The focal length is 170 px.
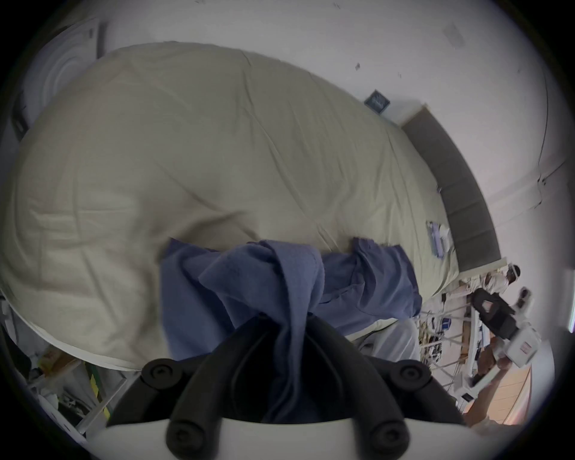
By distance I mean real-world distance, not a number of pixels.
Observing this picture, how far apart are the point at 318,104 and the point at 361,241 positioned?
1.382 feet

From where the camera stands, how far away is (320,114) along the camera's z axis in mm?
395

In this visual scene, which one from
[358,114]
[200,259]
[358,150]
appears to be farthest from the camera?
[358,114]

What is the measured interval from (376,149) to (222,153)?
0.505 meters

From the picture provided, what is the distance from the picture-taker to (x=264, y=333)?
0.075 meters

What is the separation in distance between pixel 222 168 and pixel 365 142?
0.463m

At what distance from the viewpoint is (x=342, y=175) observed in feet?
1.111

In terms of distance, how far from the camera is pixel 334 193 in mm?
306

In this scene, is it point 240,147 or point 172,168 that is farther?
point 240,147

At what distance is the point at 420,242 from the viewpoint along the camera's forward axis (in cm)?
44.9

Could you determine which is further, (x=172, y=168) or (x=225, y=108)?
(x=225, y=108)

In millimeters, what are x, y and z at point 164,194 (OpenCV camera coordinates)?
(-153, -45, 172)

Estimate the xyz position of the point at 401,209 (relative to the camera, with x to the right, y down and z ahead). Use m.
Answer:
(0.342, -0.063, 0.436)

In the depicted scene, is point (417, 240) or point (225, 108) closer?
point (225, 108)

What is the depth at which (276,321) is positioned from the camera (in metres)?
0.083

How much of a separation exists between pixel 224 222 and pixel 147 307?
0.136 meters

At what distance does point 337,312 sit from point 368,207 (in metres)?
0.251

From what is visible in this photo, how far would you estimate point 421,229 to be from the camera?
0.481m

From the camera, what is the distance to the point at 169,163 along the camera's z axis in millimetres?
184

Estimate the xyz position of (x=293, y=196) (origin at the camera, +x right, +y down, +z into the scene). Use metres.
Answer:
(0.008, -0.053, 0.259)

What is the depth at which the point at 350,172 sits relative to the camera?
14.01 inches

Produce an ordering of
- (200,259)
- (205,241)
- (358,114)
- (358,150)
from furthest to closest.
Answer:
(358,114), (358,150), (205,241), (200,259)

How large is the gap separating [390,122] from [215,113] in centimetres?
104.6
